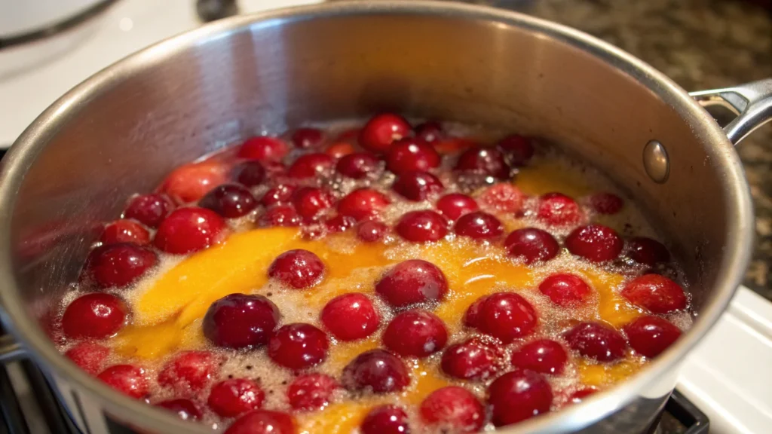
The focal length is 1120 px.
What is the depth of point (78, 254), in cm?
29.8
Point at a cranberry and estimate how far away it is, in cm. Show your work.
Position in the image: (240, 320)
Edges: (203, 327), (279, 315)
Size in the image = sqrt((279 - 203)**2 + (327 - 315)**2) = 77 px
Physical size ~ 1.8 cm
Distance = focal length * physical size / size in the image = 1120 * 1.8 / 77 = 26.2 cm
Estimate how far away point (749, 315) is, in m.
0.282
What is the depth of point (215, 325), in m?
0.263
